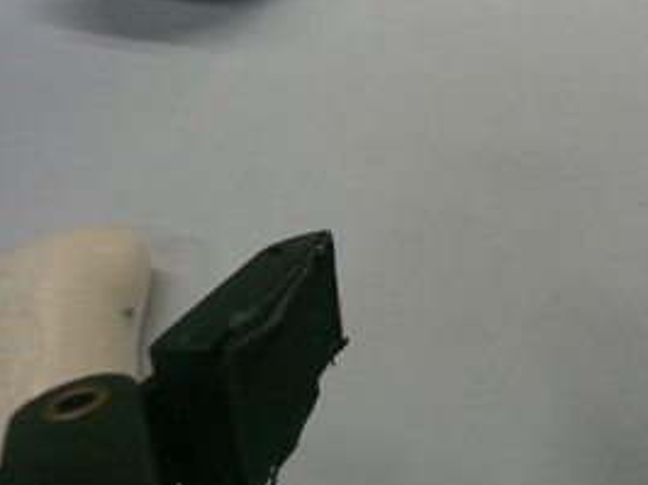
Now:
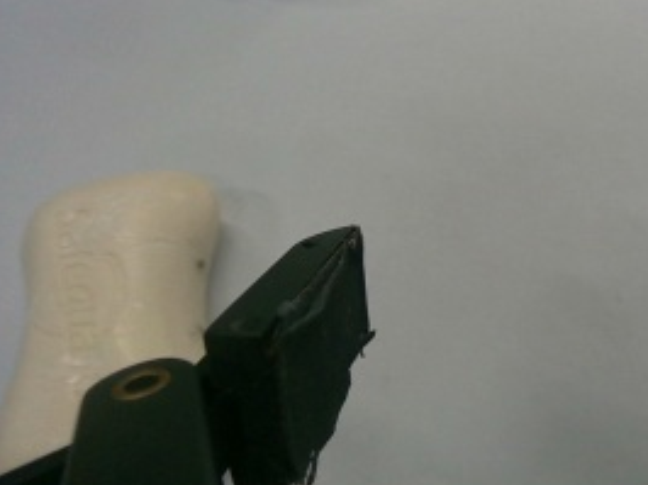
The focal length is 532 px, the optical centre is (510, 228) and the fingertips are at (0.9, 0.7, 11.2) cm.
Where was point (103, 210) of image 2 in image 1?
[21, 271]
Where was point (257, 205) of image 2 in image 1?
[193, 249]
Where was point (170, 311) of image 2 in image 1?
[92, 363]
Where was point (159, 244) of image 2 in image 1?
[81, 298]
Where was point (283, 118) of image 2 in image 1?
[220, 161]
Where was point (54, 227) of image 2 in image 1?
out of view
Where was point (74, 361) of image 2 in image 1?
out of view
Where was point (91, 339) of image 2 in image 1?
[4, 400]
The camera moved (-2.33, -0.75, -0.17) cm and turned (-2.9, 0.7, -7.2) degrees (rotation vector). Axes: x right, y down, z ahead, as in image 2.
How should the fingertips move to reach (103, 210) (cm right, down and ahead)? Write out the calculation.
In image 1: (21, 271)
Lens distortion: small
With the camera's turn undone = (21, 271) rotated by (2.9, -0.7, 7.2) degrees = (9, 182)
Disparity in x = 9 - 103 = -94 px
Pixels from centre = 9 - 510 = -501 px
Depth = (focal length * move right - pixels from centre * move ahead) / disparity = (532 * (-2.33) - (-501) * (-0.17)) / (-94) = (-1239.56 - 85.17) / (-94) = -1324.73 / (-94) = 14.1 cm
Right of the camera = (x - centre x) * depth / focal length = (103 - 510) * 14.1 / 532 = -10.8 cm
Down from the camera = (y - centre y) * depth / focal length = (210 - 228) * 14.1 / 532 = -0.5 cm
From the fingertips = (right, down, depth) - fingertips = (-10.8, -0.5, 14.1) - (0.9, 0.7, 11.2) = (-11.7, -1.2, 2.9) cm
Between the fingers? no
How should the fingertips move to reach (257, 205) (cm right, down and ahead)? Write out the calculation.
In image 1: (193, 249)
Lens distortion: small
With the camera's turn undone = (193, 249) rotated by (2.9, -0.7, 7.2) degrees = (185, 182)
Disparity in x = 185 - 257 = -72 px
Pixels from centre = 185 - 510 = -325 px
Depth = (focal length * move right - pixels from centre * move ahead) / disparity = (532 * (-2.33) - (-325) * (-0.17)) / (-72) = (-1239.56 - 55.25) / (-72) = -1294.81 / (-72) = 18.0 cm
Right of the camera = (x - centre x) * depth / focal length = (257 - 510) * 18.0 / 532 = -8.6 cm
Down from the camera = (y - centre y) * depth / focal length = (205 - 228) * 18.0 / 532 = -0.8 cm
From the fingertips = (right, down, depth) - fingertips = (-8.6, -0.8, 18.0) - (0.9, 0.7, 11.2) = (-9.5, -1.5, 6.8) cm
Between the fingers? no
